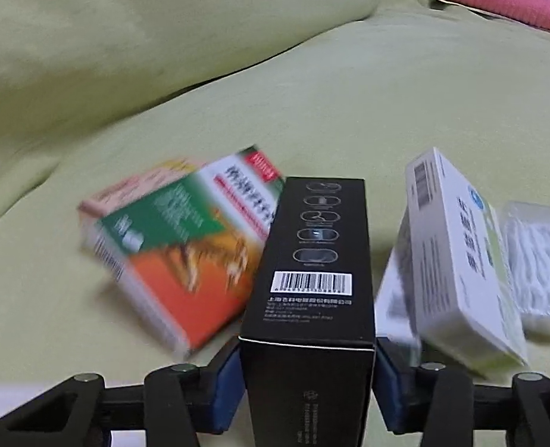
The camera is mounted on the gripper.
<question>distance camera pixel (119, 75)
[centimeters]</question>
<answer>about 47.9cm</answer>
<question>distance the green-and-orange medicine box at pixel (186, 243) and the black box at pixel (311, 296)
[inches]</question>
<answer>about 5.0in</answer>
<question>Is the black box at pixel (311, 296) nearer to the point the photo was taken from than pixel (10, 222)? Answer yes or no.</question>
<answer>yes</answer>
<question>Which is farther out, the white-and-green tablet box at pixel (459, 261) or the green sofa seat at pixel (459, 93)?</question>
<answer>the green sofa seat</answer>
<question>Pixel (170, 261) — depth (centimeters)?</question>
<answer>about 23.8cm</answer>
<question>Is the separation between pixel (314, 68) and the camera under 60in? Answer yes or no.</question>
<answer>yes</answer>
